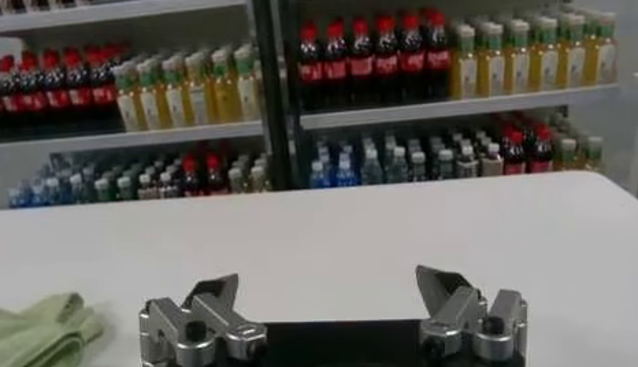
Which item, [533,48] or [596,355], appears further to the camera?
[533,48]

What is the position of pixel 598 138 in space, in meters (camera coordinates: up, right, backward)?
(0.132, 0.831, -1.338)

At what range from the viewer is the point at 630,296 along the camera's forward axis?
13.78 inches

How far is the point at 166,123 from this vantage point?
4.595 feet

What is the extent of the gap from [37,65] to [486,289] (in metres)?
1.521

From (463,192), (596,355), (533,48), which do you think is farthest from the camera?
(533,48)

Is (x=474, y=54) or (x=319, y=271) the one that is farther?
(x=474, y=54)

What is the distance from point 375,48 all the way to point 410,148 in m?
0.326

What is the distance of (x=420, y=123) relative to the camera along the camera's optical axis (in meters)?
1.570

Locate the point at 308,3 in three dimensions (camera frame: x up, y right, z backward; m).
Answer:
(0.603, -0.034, -1.519)

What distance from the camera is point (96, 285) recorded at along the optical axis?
18.16 inches

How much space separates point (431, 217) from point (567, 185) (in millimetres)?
177

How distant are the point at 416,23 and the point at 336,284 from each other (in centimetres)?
106.7

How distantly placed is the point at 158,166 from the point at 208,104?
33.8 cm

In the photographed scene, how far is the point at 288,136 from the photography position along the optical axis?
130.6 cm

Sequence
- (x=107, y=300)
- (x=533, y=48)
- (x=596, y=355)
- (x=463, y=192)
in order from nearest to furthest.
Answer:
(x=596, y=355) → (x=107, y=300) → (x=463, y=192) → (x=533, y=48)

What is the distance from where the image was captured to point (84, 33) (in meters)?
1.598

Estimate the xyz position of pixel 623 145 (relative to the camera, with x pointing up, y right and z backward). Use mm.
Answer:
(110, 892, -1320)

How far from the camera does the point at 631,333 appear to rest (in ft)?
1.033

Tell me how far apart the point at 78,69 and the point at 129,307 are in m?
1.189

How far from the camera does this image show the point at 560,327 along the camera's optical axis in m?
0.329

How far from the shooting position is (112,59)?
1.410 metres
